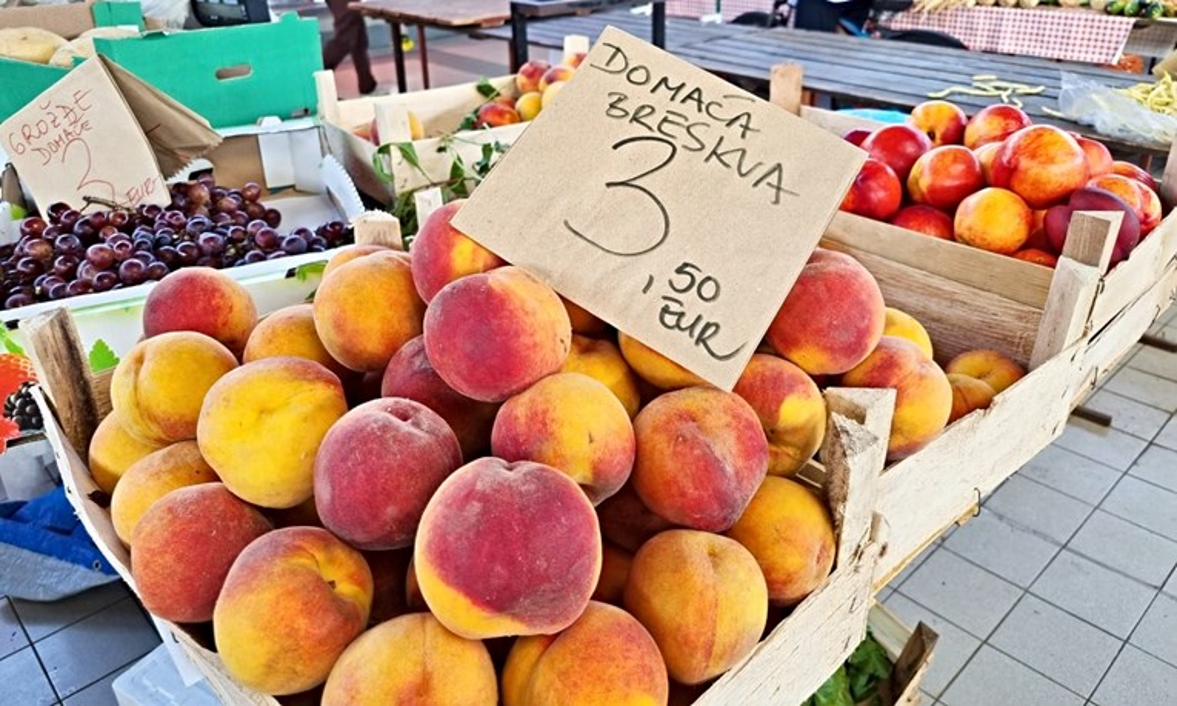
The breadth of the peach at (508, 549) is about 0.079 meters.
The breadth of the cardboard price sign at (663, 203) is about 0.166 meters.
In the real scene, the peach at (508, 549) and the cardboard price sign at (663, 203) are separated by 0.204 meters, point to point.
